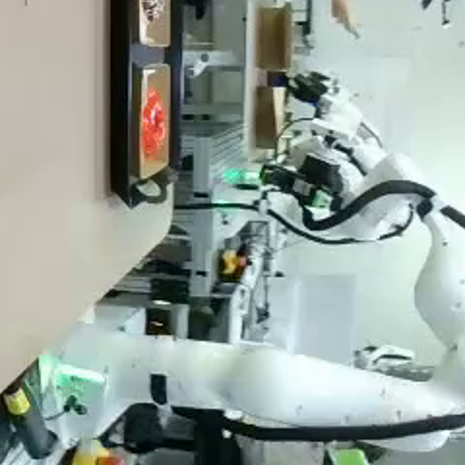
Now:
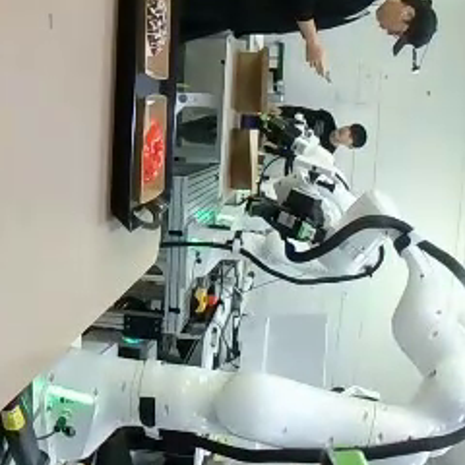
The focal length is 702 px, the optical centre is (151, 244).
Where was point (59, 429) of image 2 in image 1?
[69, 407]
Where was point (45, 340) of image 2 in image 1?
[35, 329]
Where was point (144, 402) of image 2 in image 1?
[155, 379]
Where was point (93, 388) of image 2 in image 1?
[104, 366]
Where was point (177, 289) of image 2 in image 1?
[203, 251]
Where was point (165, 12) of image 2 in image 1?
out of view
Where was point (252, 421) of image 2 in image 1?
[266, 399]
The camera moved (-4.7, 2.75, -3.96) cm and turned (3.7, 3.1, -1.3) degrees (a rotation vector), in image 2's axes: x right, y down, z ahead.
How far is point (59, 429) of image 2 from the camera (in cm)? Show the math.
Match in image 1: (69, 407)
Lens distortion: too large to triangulate
Depth by eye ≈ 111.5 cm
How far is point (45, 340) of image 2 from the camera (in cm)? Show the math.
Match in image 1: (35, 329)
Lens distortion: small
Corrected for the turn = (35, 329) rotated by (-3.7, -3.1, 1.3) degrees = (-8, 373)
Parallax in x = -8 - 45 = -53 px
Pixels from centre = -8 - 151 = -159 px
Depth = (focal length × move right - pixels from centre × move ahead) / parallax = (702 × (-4.7) - (-159) × (-3.96)) / (-53) = (-3299.4 - 629.64) / (-53) = -3929.04 / (-53) = 74.1 cm
